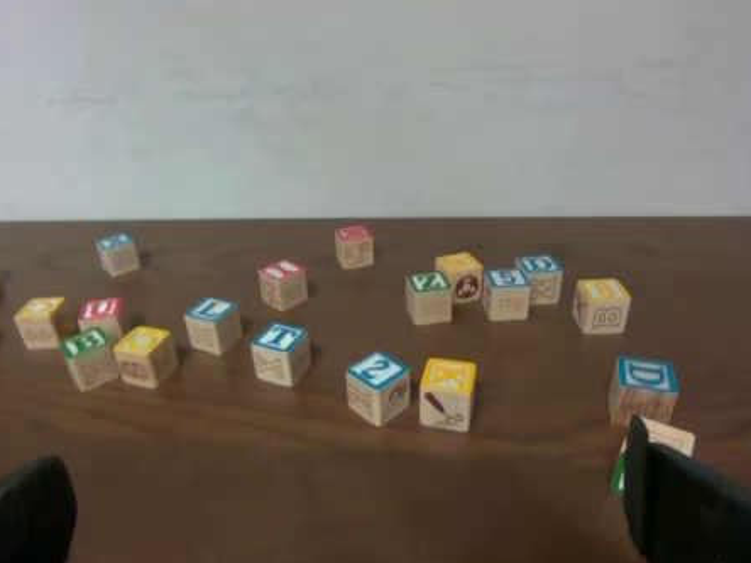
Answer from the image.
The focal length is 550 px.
### teleop check: sideways distance from claw to the red-faced cube at (102, 311), in cm? Roughly is fine.
Left by 19 cm.

### Would the gripper have to move left or right to meet the block at (376, 377)?
Right.

### Quick one: depth of the block at (376, 377), in cm? Roughly is fine.
33 cm.

